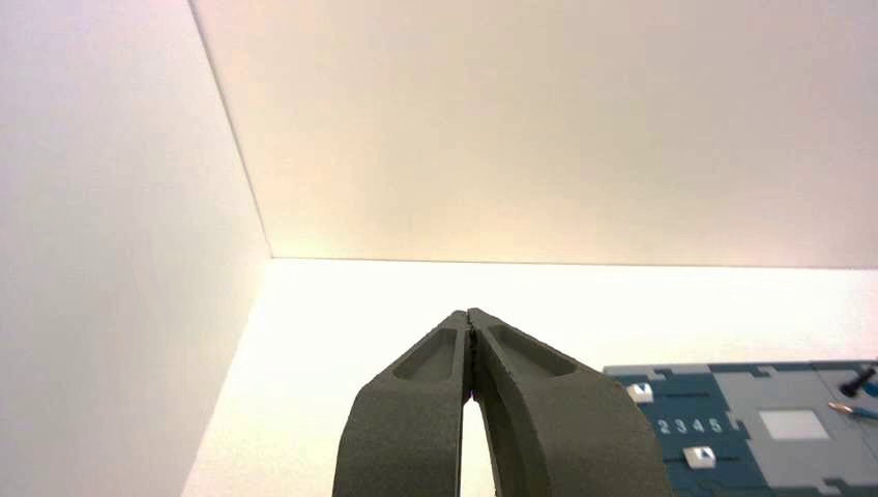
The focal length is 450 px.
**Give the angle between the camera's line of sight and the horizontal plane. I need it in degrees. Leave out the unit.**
46

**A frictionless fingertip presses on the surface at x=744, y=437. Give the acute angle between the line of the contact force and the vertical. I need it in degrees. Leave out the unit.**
1

